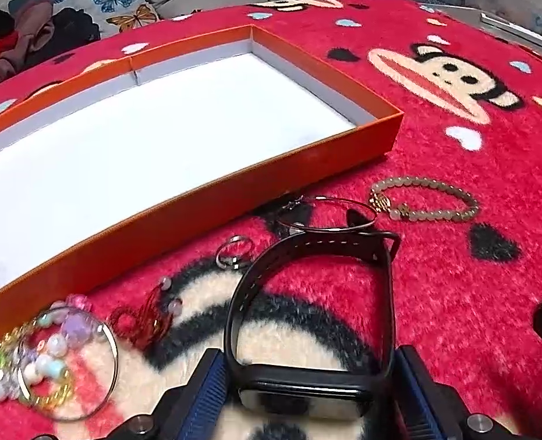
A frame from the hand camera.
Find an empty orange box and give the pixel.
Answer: (333, 153)
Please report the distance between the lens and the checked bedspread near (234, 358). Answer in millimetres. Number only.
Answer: Not in this picture
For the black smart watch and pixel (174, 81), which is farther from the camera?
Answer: pixel (174, 81)
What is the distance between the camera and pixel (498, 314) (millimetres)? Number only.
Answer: 150
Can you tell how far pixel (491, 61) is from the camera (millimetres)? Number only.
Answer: 385
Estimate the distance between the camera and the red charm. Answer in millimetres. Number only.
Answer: 156
